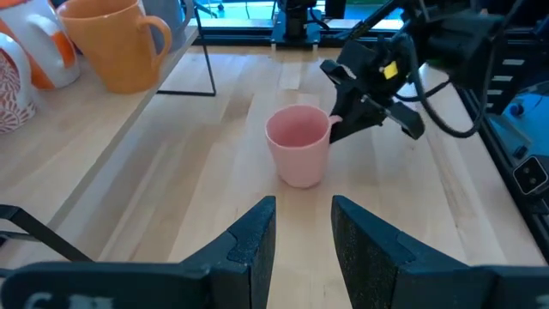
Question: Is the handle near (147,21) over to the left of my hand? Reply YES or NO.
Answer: YES.

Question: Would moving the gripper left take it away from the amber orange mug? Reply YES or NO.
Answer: NO.

